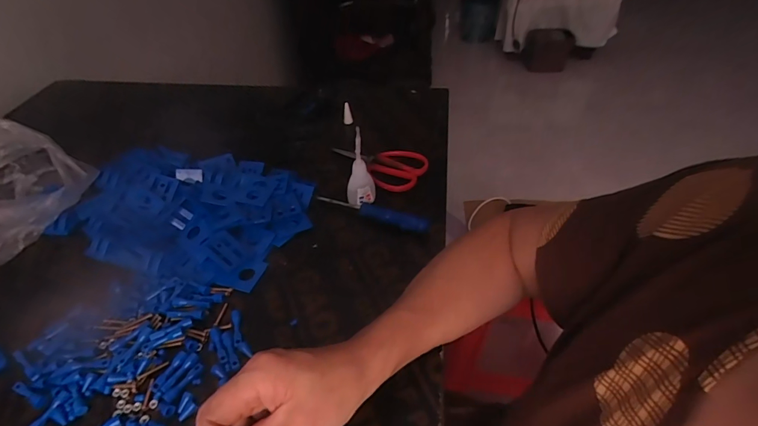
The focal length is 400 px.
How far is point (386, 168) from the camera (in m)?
0.541
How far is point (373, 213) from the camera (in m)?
0.464
